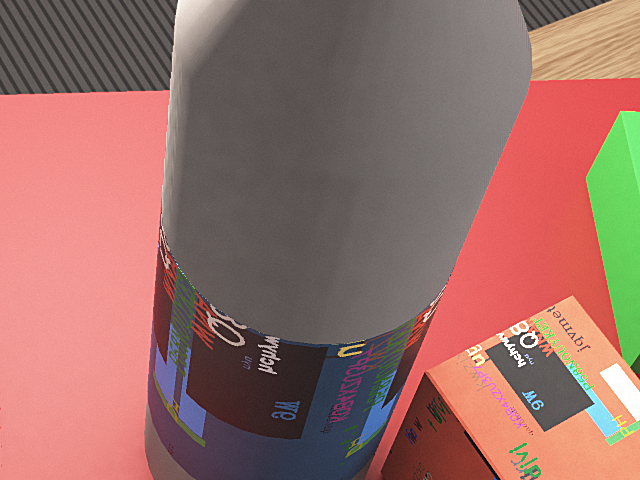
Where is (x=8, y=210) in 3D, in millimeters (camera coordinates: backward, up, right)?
(-558, 12, -130)

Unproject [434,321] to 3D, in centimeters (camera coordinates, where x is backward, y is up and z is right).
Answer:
(-55.8, -3.4, 4.8)

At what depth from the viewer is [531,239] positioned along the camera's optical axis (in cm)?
58.8

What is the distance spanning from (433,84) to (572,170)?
331 mm

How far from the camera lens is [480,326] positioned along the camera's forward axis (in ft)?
1.837

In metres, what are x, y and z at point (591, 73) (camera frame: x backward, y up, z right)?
(-1.304, 0.162, 0.265)

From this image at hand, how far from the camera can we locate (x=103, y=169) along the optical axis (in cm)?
57.7

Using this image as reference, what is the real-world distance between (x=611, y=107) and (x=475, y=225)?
103 millimetres

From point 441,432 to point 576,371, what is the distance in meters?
0.050

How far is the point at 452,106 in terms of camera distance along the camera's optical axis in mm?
300

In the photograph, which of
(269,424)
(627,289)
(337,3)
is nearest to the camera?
(337,3)

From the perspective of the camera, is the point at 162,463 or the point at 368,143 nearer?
the point at 368,143

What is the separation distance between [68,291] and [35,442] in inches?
2.64

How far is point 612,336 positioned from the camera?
0.566 metres

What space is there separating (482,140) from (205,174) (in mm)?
68

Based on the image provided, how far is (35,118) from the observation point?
58.6 cm

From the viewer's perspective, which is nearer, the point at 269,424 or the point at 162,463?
the point at 269,424

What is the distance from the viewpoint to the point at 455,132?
0.303m

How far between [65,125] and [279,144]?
30.5cm

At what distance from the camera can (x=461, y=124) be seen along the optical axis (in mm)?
304

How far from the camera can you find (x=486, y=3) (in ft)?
0.971

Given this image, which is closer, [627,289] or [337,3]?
[337,3]

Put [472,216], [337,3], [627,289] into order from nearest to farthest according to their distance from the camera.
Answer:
[337,3] → [472,216] → [627,289]
